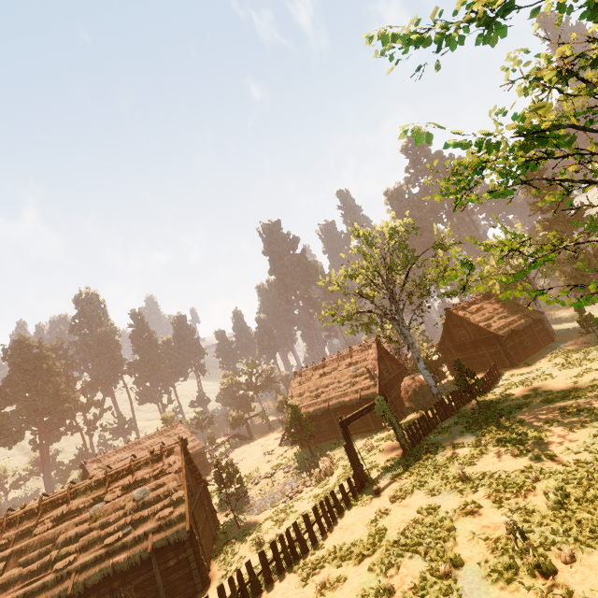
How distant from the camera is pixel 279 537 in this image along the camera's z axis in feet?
43.6

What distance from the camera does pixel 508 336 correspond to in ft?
105

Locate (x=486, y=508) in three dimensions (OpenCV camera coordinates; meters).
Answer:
(6.72, 7.52, 10.72)

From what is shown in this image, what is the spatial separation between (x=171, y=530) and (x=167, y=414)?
3913 cm

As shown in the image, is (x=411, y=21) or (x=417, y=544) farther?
(x=417, y=544)

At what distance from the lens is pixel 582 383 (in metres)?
20.5

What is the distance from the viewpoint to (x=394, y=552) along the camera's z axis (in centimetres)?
1041

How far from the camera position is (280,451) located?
3603cm

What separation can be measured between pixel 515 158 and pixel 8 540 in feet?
98.1

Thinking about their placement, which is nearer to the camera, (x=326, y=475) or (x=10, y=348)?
(x=326, y=475)

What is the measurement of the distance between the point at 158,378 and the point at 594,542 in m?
86.2

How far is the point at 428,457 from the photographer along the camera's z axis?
54.4 ft

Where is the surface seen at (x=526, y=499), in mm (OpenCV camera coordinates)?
(7841, 6907, 10305)

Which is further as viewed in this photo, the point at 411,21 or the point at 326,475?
the point at 326,475

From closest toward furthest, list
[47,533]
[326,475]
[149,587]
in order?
[149,587], [47,533], [326,475]

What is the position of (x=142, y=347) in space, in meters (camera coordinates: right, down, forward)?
(-41.02, 12.61, 78.38)

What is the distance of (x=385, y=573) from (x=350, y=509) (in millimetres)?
5516

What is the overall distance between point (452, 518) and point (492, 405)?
12.8 m

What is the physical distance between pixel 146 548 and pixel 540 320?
42.2 m

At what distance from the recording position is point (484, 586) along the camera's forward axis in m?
7.82

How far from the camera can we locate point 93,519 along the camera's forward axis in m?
18.5

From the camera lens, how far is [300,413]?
3231cm

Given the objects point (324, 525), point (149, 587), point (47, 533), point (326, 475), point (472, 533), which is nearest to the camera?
point (472, 533)
